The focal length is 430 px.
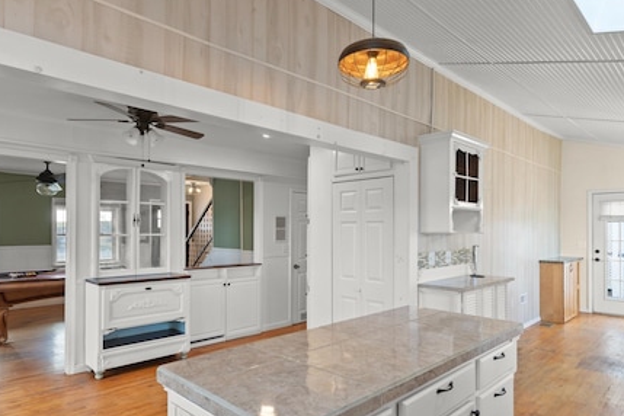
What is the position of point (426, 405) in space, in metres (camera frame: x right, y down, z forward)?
(0.41, 0.72, 1.54)

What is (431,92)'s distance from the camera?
169 inches

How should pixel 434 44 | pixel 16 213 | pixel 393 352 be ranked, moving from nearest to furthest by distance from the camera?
pixel 393 352 < pixel 434 44 < pixel 16 213

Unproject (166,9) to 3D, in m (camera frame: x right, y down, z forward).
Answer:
(-0.71, -0.96, 2.08)

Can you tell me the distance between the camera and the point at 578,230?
7641mm

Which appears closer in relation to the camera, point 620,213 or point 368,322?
point 368,322

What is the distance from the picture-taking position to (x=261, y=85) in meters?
2.51

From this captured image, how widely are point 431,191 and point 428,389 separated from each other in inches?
103

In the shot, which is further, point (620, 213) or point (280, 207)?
point (620, 213)

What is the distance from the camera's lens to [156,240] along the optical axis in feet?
15.5

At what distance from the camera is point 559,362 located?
15.2 ft

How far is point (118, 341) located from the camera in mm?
4101

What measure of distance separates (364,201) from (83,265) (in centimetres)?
287

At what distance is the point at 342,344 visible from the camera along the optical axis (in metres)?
1.88

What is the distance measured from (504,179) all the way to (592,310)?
3570 mm

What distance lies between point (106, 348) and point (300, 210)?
131 inches

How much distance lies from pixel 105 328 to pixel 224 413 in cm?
329

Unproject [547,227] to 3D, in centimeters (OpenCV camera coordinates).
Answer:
(380, 34, 721)

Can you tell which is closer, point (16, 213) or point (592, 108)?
point (592, 108)

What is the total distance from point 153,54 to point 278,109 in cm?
81

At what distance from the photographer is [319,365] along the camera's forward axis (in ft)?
5.14

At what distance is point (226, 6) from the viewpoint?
2370mm

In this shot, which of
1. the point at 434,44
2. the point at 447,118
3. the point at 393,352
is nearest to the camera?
the point at 393,352
